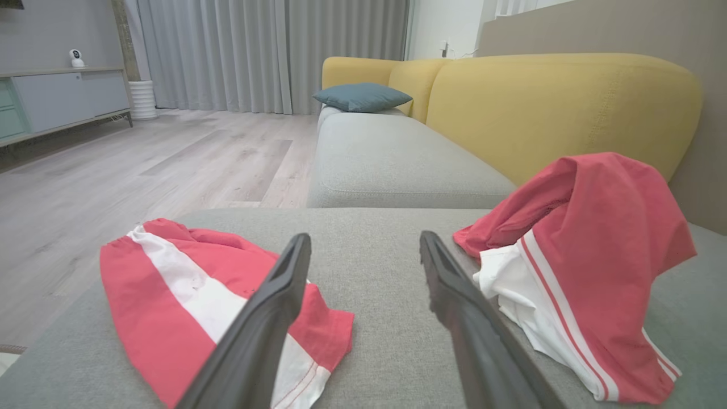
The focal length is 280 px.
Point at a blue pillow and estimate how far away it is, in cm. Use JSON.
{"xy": [361, 96], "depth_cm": 164.3}
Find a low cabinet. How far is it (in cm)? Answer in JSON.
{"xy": [57, 101], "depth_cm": 166.8}
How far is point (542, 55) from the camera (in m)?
0.817
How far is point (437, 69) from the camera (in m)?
1.559
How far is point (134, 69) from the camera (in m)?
2.588
